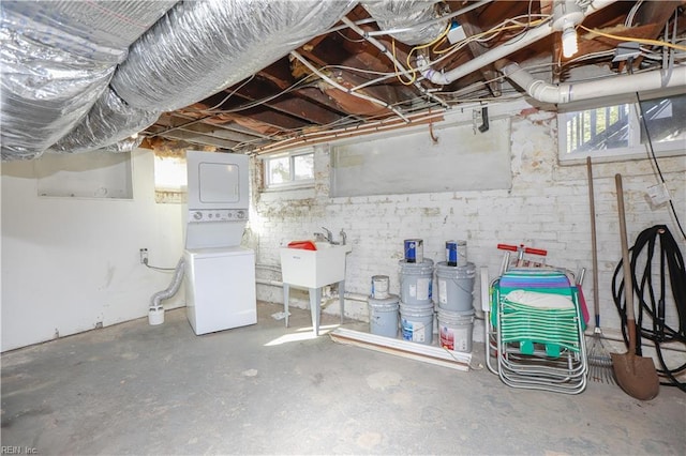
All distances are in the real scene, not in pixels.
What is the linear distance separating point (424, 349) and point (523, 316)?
84 cm

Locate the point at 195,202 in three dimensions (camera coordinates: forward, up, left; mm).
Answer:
(3391, 274, 1604)

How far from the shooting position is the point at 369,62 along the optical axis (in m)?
2.21

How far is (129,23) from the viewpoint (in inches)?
43.3

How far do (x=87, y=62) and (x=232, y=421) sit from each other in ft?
6.46

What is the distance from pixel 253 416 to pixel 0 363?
2500 millimetres

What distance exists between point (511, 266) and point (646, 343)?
102cm

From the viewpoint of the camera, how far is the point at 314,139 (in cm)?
387

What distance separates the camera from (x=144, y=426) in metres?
1.84

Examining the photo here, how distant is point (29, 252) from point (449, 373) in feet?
13.1

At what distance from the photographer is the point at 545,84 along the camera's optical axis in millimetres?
2125

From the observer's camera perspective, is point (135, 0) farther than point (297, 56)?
No

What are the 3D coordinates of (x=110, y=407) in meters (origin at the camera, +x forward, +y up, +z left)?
(2.03, -1.17, 1.51)

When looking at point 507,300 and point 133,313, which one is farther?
point 133,313

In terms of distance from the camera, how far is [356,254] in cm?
364

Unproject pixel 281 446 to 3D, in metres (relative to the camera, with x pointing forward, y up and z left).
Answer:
(1.66, -1.17, 0.33)

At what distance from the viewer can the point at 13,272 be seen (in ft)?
9.57

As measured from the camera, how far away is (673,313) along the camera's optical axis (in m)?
2.21

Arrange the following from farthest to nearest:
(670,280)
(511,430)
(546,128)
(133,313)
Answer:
1. (133,313)
2. (546,128)
3. (670,280)
4. (511,430)

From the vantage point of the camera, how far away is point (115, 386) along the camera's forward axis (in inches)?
89.5

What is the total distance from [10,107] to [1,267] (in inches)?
91.9

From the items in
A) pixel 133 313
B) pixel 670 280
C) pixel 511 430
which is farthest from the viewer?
pixel 133 313
